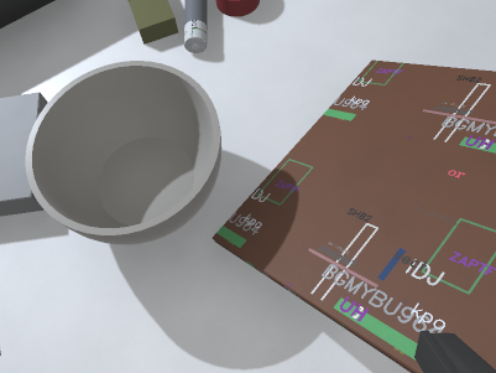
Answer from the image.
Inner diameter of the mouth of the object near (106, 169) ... 3.3 in
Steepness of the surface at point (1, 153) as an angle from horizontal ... 0°
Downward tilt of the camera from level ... 66°
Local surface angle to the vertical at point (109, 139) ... 38°
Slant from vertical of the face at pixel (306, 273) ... 60°
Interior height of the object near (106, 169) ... 1.7 in
